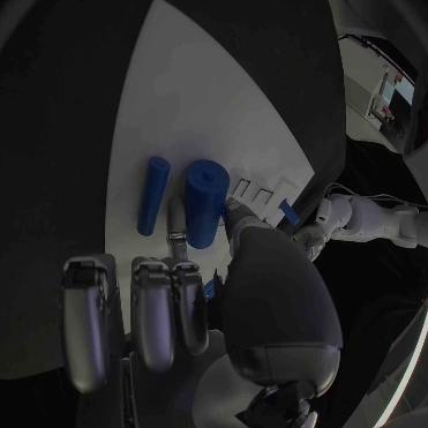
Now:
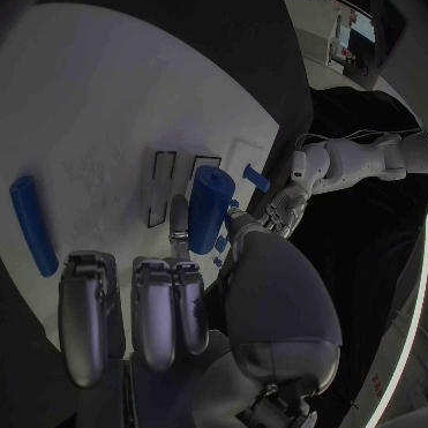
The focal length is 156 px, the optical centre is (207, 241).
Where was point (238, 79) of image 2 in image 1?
[295, 135]
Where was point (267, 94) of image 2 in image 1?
[311, 147]
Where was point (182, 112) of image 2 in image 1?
[257, 152]
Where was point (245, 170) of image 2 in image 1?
[281, 202]
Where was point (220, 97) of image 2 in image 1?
[281, 147]
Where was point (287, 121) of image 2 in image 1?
[321, 168]
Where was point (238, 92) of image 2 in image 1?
[293, 145]
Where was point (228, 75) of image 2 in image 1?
[290, 132]
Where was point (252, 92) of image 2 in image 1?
[301, 145]
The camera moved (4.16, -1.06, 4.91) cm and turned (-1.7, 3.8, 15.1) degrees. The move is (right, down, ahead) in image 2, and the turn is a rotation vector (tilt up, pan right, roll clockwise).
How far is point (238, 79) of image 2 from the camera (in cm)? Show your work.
Same point in image 1: (295, 135)
Lens distortion: too large to triangulate
Depth by eye ≈ 12.7 cm
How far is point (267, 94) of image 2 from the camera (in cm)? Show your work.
Same point in image 1: (311, 147)
Lens distortion: too large to triangulate
Depth by eye ≈ 17.5 cm
